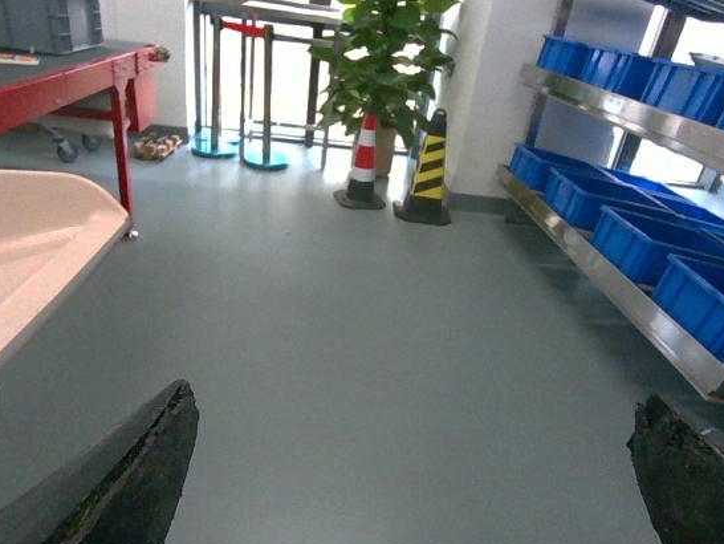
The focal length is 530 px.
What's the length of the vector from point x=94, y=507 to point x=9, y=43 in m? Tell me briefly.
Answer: Straight-line distance, point x=94, y=507 to point x=9, y=43: 2.4 metres.
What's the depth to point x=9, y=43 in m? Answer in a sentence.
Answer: Point x=9, y=43 lies at roughly 1.9 metres from the camera.
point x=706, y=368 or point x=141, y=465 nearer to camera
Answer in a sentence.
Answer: Looking at point x=706, y=368 and point x=141, y=465, the camera sits closer to point x=141, y=465.
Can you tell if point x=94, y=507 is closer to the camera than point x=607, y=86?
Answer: Yes.
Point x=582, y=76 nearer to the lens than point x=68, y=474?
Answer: No.
